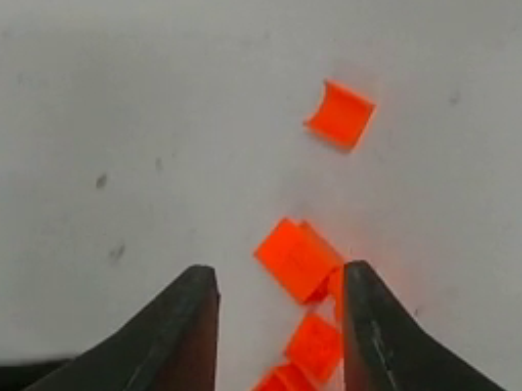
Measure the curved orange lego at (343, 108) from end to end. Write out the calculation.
Real size: about 1.7 cm
Endpoints: (329, 141), (352, 90)
Apparent size = sqrt((352 - 329)^2 + (141 - 90)^2) = 56 px
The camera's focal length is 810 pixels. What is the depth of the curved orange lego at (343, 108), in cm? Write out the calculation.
Distance from the camera = focal length * real size / apparent size = 810 * 1.7 / 56 = 24.6 cm
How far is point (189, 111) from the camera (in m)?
0.280
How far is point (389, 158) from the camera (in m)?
0.248
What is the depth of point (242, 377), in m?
0.259
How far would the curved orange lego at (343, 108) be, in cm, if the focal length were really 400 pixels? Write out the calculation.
Distance from the camera = focal length * real size / apparent size = 400 * 1.7 / 56 = 12.1 cm
